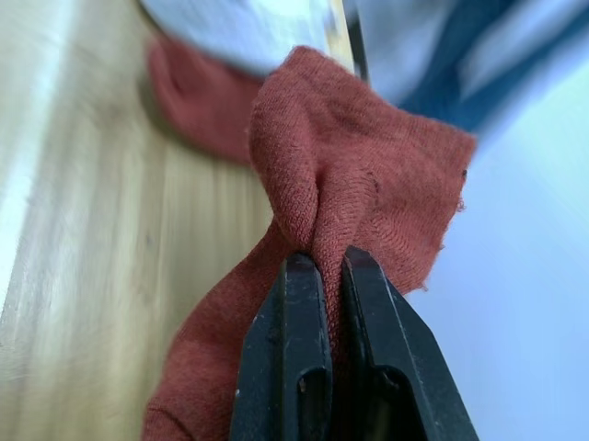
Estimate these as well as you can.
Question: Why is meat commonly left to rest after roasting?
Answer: Resting helps the meat retain more of its juices when it is carved.

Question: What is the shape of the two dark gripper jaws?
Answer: Long, tapering towards the tips

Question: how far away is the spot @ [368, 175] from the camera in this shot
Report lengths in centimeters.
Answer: 10.5 centimeters or so.

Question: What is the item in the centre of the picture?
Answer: A piece of reddish-brown fabric

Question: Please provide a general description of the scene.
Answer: A pair of dark gripper jaws pinches a piece of reddish-brown fabric in the foreground. Behind it is a light wood-toned surface, with blurred reddish, pale grey and blue items towards the top. A pale, bluish-white area fills the right side.

